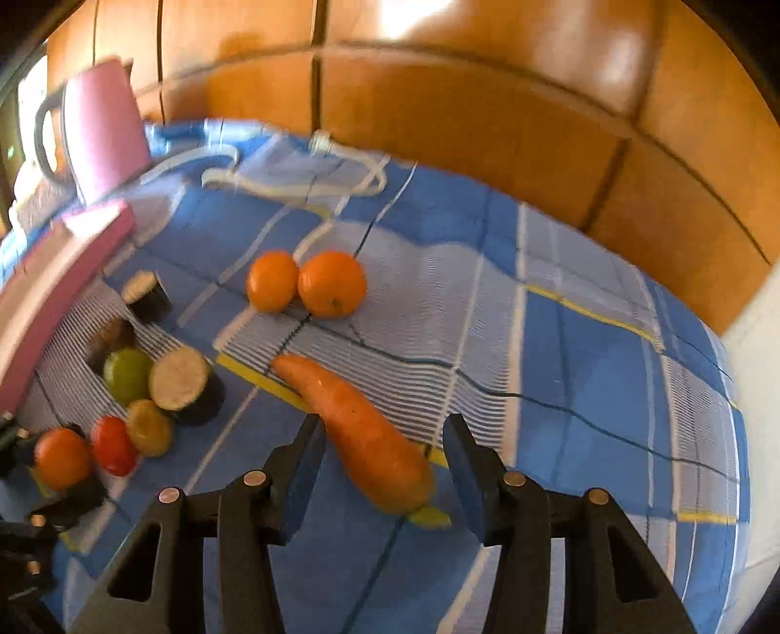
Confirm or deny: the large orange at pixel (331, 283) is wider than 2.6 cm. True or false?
true
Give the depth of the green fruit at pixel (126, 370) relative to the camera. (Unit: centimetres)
11.2 cm
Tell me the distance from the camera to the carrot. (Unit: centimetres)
10.5 cm
